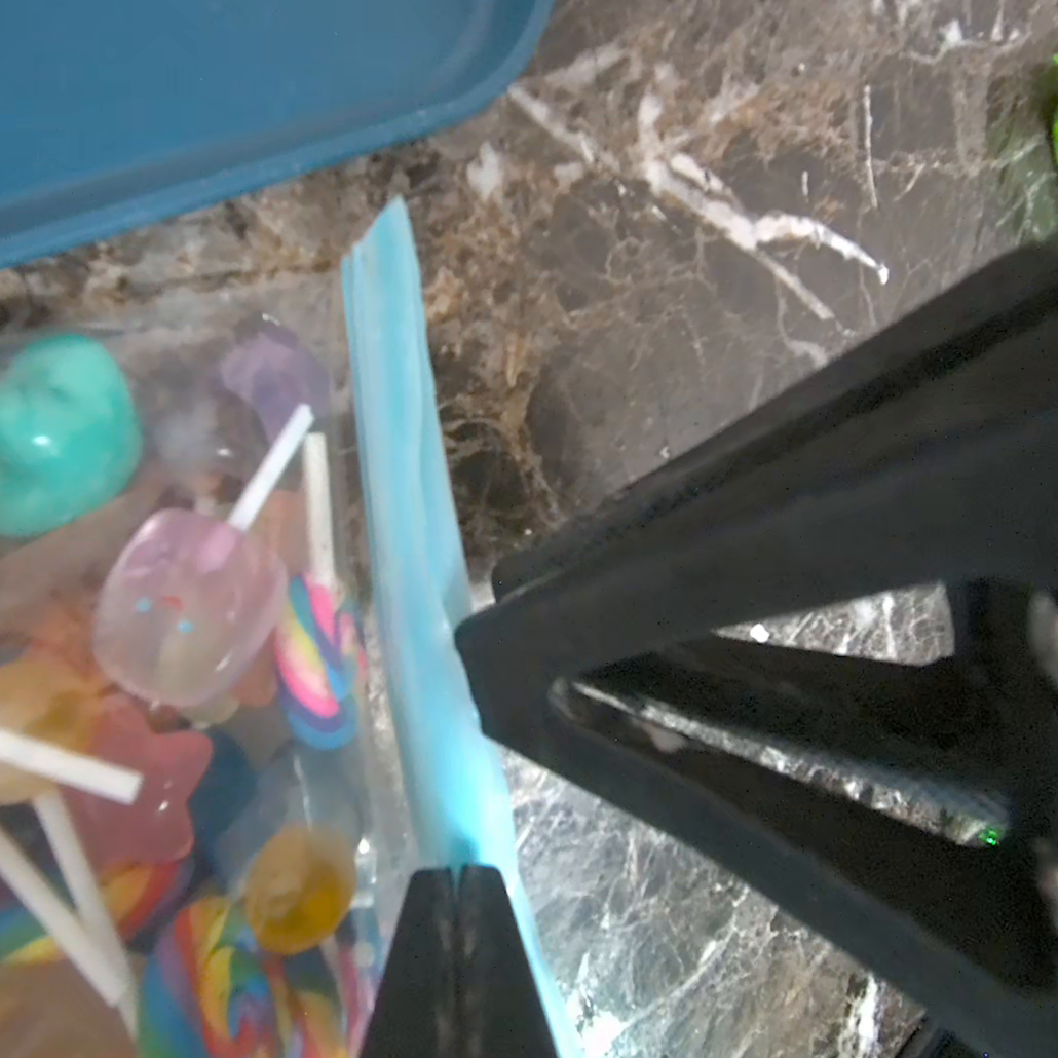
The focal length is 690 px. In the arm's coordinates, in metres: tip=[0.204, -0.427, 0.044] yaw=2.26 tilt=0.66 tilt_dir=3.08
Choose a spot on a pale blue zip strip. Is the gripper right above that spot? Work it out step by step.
Pale blue zip strip: at (456, 784)
Spot straight below the gripper: (380, 830)
Gap right in the picture ≈ 0.001 m
Gap up in the picture ≈ 0.016 m
Picture right, in the arm's axes = (cos(yaw), sin(yaw)) = (cos(2.26), sin(2.26)) = (-0.636, 0.772)
Picture up, in the arm's axes = (-sin(yaw), cos(yaw)) = (-0.772, -0.636)
Move = gap right × picture right + gap up × picture up = 0.001 × (-0.636, 0.772) + 0.016 × (-0.772, -0.636) = (-0.013, -0.009) m
New position = tip + move = (0.204, -0.427) + (-0.013, -0.009) = (0.191, -0.436) m
Distance to move = √((-0.013)² + (-0.009)²) = 0.016 m
Lined up (within 0.02 m)? 0.016 < 0.02, so yes
